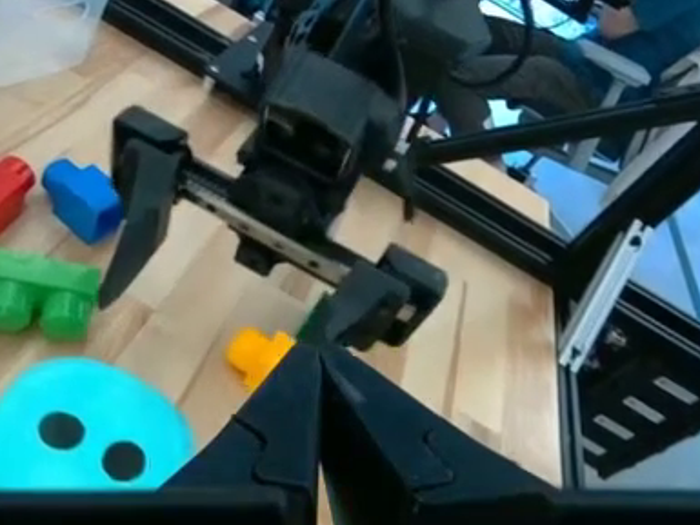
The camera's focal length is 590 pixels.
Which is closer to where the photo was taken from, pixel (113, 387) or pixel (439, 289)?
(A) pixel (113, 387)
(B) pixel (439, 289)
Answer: (A) pixel (113, 387)
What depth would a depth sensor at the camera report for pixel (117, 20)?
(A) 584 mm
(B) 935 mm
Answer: (A) 584 mm
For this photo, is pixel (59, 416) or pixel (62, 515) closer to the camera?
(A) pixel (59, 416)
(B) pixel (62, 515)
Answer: (B) pixel (62, 515)
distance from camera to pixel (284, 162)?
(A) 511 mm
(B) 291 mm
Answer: (B) 291 mm
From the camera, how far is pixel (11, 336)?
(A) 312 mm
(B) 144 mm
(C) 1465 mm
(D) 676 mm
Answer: (A) 312 mm
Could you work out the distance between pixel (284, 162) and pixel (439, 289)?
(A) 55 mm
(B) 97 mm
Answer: (B) 97 mm
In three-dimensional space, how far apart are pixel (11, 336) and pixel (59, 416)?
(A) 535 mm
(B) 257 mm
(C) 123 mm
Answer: (C) 123 mm
